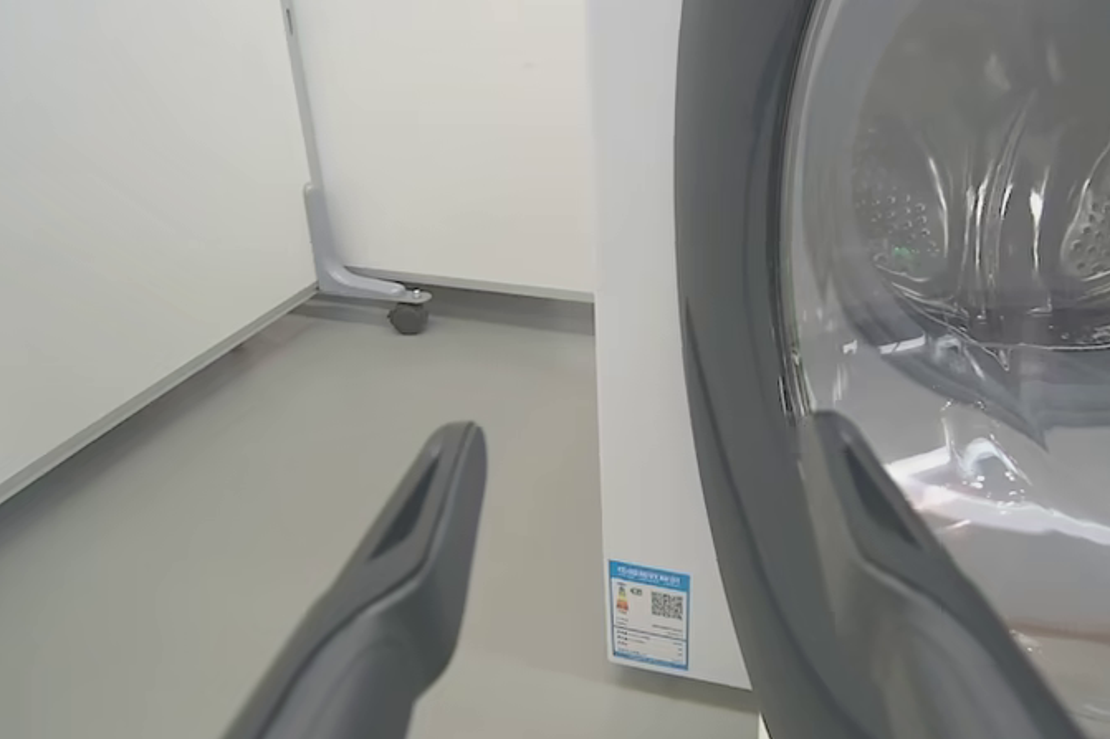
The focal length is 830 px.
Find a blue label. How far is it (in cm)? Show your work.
Pixel: (652, 614)
Endpoints: (610, 615), (689, 617)
Apparent size = sqrt((689 - 610)^2 + (617 - 615)^2) = 79 px
Physical size ≈ 6.2 cm
Depth = focal length * physical size / apparent size = 830 * 6.2 / 79 = 65.1 cm
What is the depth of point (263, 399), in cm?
109.3
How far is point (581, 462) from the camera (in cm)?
96.5
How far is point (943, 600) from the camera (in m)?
0.075
